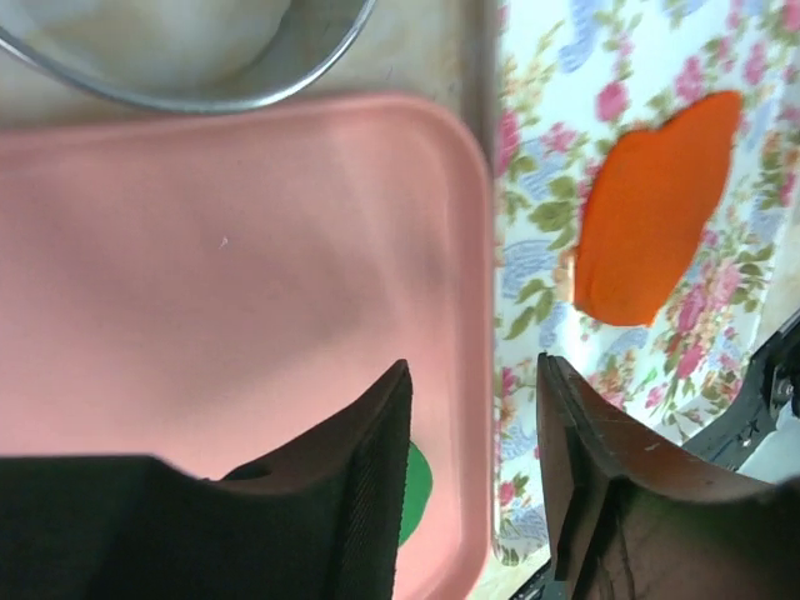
Question: As seen in the picture, which way should the gripper move horizontally to make room between itself and the floral tray at pixel (606, 61)?
Answer: left

Question: Measured directly from the gripper's fingertips, is the metal bowl at pixel (319, 28) at most 14cm away? Write 1 for yes and 0 for no.
Answer: 1

Question: The metal bowl at pixel (319, 28) stays put while the floral tray at pixel (606, 61) is moved to it. Is that move closer to the camera or farther from the camera?
Answer: closer

